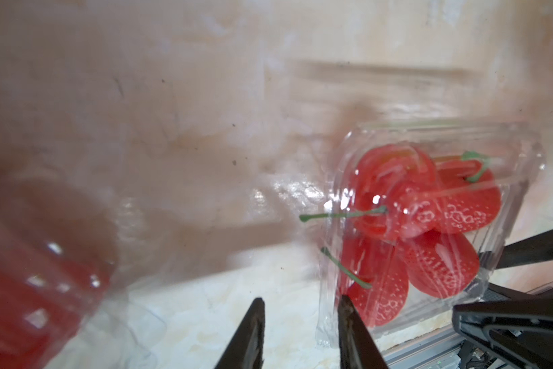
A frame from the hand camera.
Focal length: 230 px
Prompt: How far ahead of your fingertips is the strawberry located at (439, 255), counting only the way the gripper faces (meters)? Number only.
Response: 0.019

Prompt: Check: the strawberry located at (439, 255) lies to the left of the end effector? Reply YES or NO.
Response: NO

